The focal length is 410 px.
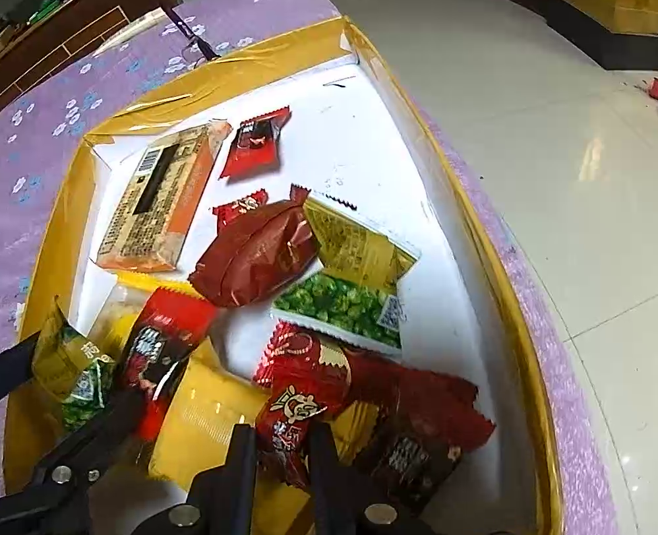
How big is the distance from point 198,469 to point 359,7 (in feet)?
8.191

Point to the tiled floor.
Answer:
(647,183)

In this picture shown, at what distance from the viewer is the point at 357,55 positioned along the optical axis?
0.274m

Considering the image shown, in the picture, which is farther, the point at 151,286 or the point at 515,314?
the point at 151,286

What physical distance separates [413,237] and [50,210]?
0.325 meters

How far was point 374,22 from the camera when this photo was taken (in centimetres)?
187.6

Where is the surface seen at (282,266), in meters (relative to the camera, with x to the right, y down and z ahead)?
(-0.020, 0.000, 0.171)

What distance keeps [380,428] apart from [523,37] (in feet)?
7.007

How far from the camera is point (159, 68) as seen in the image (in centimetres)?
40.5

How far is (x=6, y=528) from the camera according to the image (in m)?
0.074

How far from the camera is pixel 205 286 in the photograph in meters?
0.167

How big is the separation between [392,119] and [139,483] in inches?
9.53

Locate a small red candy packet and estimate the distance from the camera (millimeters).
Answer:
[287,423], 111 millimeters

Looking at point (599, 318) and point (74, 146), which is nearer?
point (74, 146)

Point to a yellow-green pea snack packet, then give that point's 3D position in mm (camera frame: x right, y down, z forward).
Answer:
[73,377], at (-102, 42, 135)

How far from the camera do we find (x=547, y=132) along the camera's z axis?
1.253 metres

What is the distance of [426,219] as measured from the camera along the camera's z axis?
189 mm

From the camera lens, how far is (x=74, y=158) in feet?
0.866

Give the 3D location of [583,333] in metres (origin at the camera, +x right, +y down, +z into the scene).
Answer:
(0.658, 0.140, 0.885)

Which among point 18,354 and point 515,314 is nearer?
point 515,314
